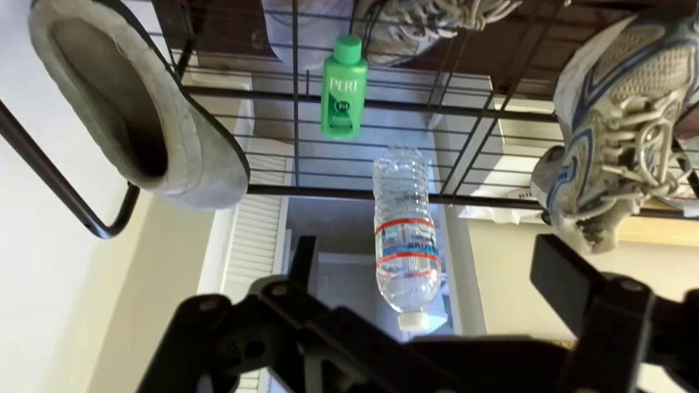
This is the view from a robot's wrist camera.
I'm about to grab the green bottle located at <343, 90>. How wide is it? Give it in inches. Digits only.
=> 1.6
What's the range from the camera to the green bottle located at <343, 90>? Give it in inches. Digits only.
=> 14.2
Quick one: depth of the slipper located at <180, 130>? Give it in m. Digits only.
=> 0.345
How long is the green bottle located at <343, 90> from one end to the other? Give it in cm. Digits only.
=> 10.0
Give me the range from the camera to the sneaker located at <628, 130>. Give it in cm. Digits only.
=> 33.8
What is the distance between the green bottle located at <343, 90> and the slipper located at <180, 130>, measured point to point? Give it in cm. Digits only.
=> 14.6
